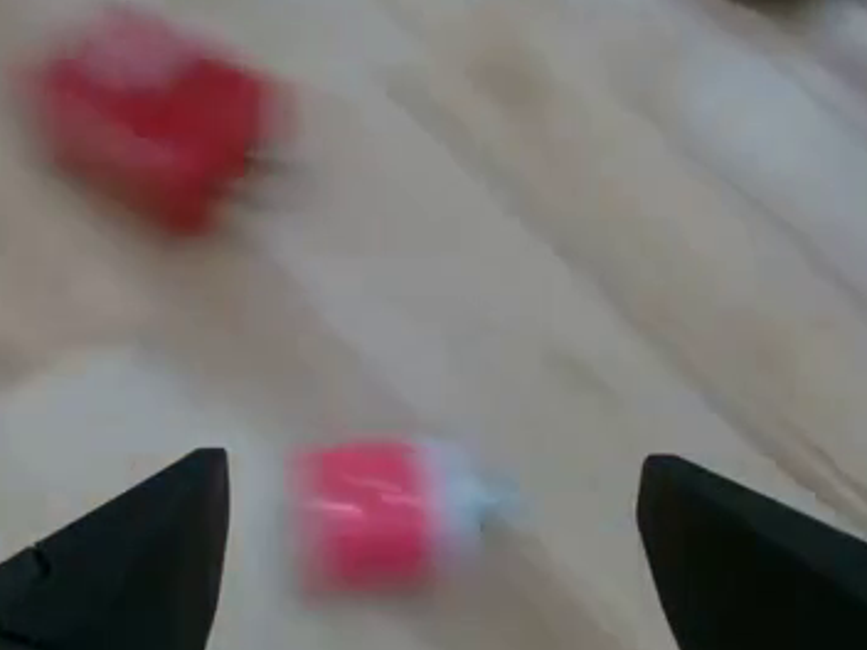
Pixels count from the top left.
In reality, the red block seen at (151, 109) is 60 mm wide.
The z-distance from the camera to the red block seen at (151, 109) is 214 mm.
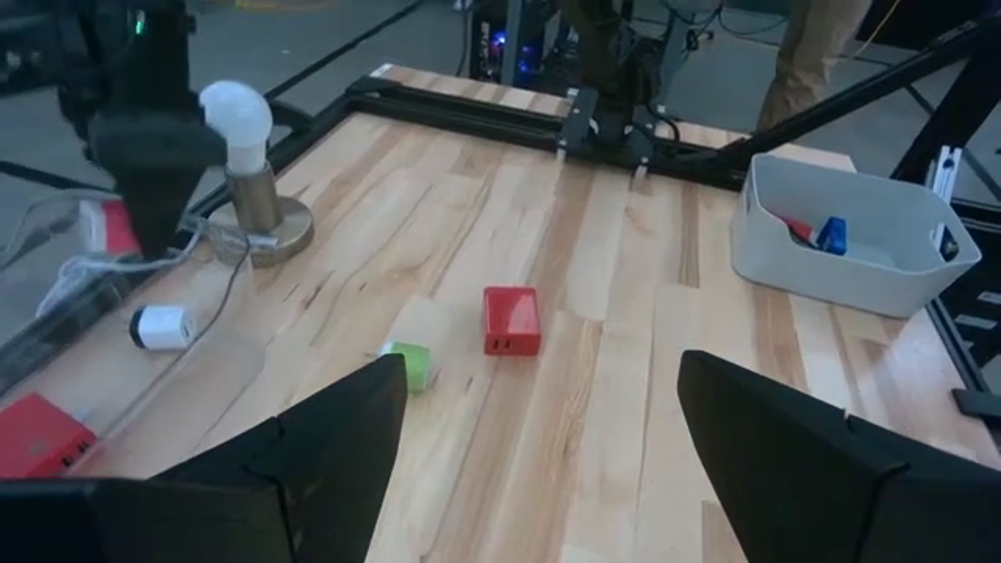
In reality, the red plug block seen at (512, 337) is 46 mm wide.
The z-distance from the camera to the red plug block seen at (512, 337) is 422 mm.
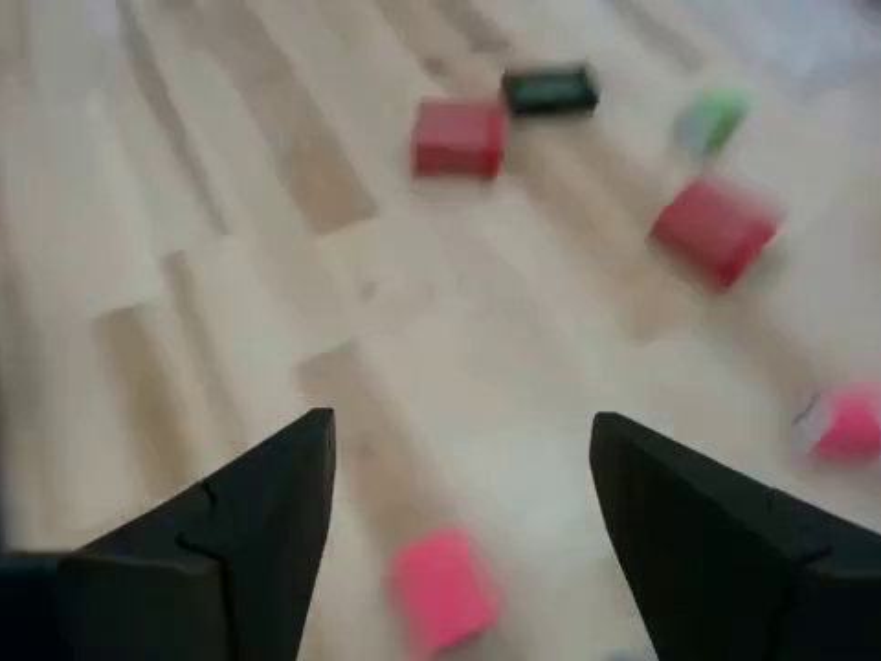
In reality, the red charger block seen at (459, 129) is 57 mm wide.
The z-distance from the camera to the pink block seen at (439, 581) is 228 mm.
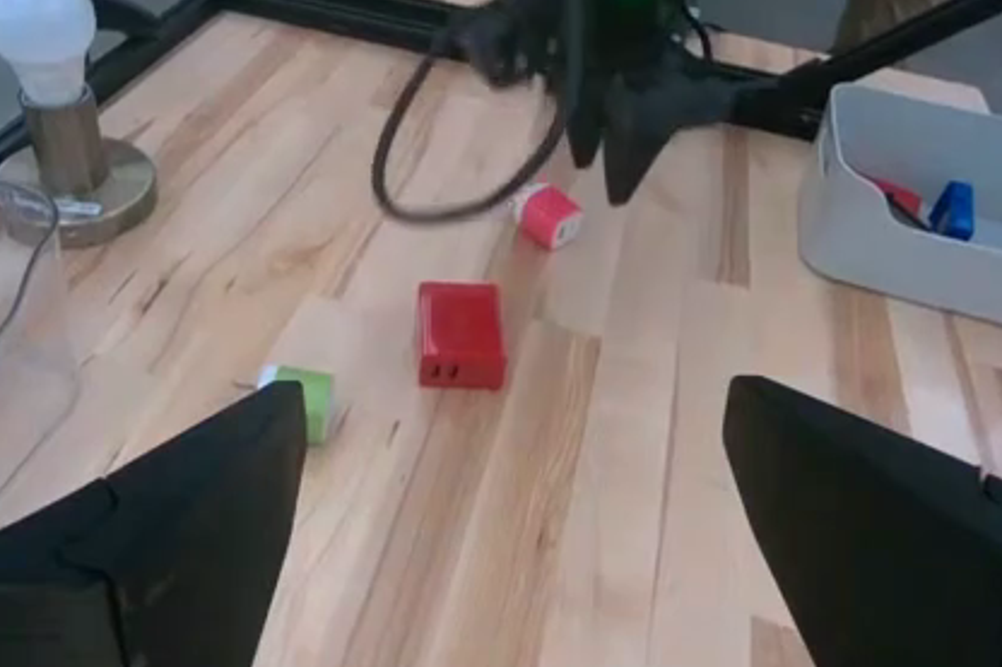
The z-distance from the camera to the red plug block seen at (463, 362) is 422 mm.
